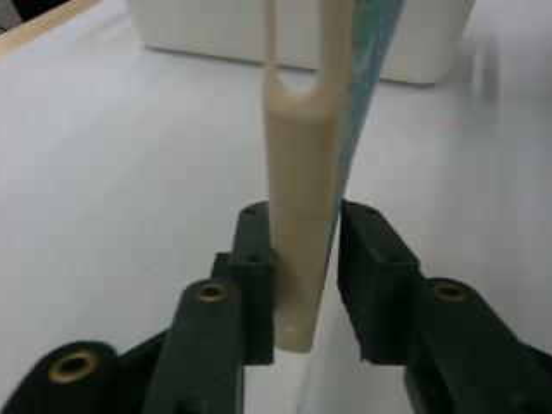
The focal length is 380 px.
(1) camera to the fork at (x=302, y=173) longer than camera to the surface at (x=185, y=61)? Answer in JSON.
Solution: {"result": false}
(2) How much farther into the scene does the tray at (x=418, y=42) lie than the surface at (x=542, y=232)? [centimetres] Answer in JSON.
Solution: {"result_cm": 6.4}
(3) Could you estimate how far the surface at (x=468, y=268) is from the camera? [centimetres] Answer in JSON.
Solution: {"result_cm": 18.0}
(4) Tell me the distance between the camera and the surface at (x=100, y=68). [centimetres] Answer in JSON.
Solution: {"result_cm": 32.8}
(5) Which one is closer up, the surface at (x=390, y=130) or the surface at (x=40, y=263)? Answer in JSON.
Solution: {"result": "surface at (x=40, y=263)"}
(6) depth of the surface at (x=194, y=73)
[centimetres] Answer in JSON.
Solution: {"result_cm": 31.6}
